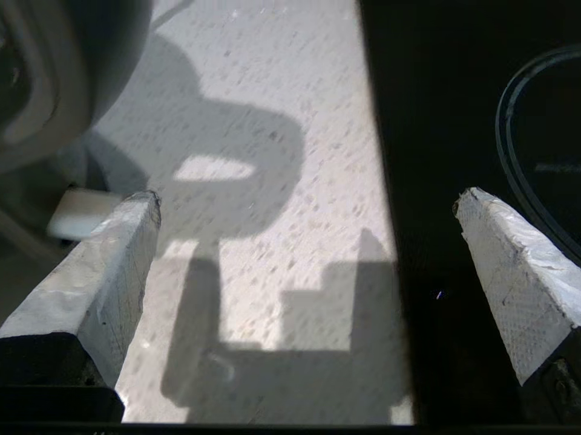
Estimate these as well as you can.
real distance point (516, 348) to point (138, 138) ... 0.192m
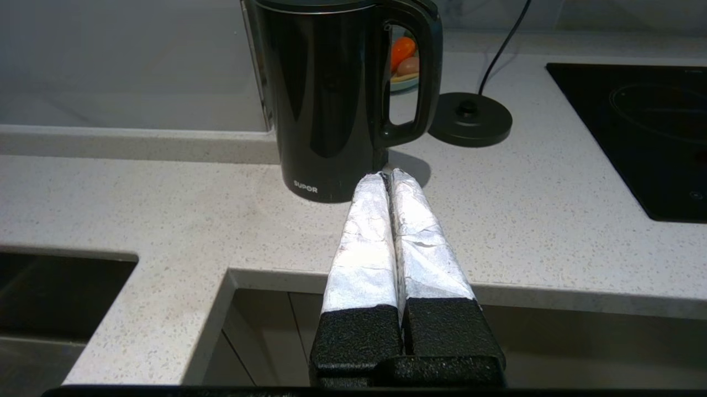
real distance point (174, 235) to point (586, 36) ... 0.852m
